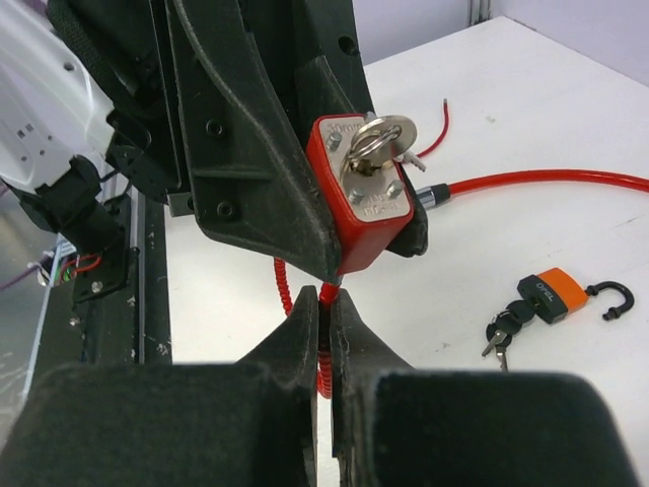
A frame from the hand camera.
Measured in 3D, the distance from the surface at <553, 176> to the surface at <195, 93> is 46 cm.
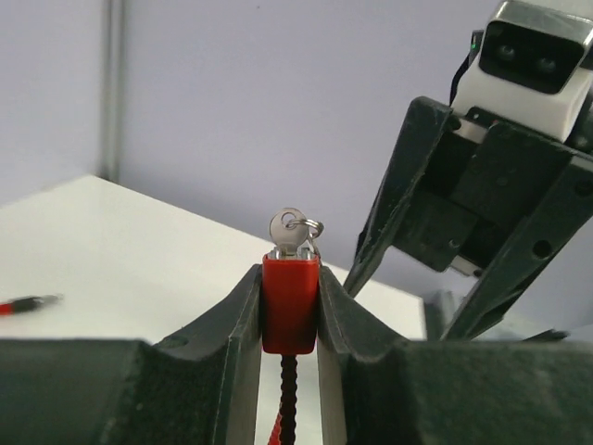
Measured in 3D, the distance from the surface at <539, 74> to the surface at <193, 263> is 51 cm.
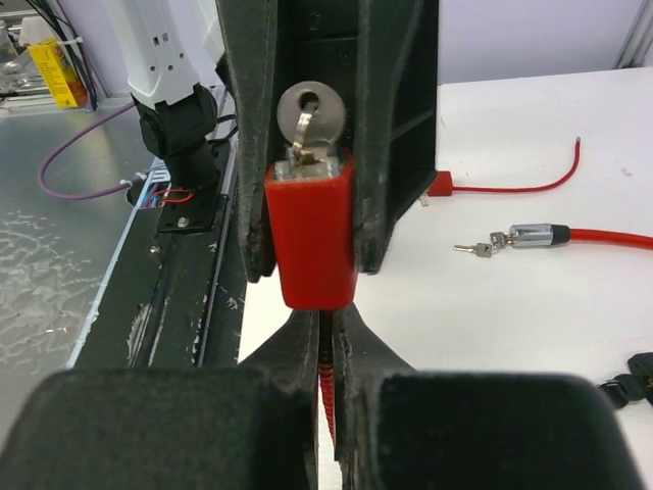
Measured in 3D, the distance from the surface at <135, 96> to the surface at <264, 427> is 49 cm.
